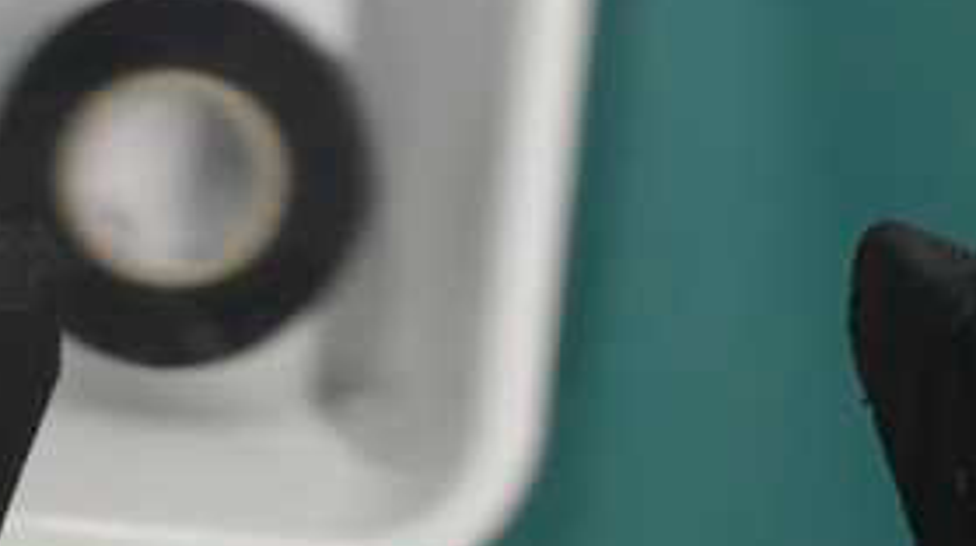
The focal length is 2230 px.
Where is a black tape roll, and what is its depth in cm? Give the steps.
Location: (194, 36)
Opposite edges: (86, 10), (278, 324)
Size in pixels = sqrt((278 - 86)^2 + (324 - 10)^2) = 368 px
Actual size ≈ 6.3 cm
Distance from the camera = focal length * actual size / size in pixels = 2230 * 6.3 / 368 = 38.2 cm
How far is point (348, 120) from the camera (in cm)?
38.1
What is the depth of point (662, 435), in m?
0.402
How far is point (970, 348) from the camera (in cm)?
13.6
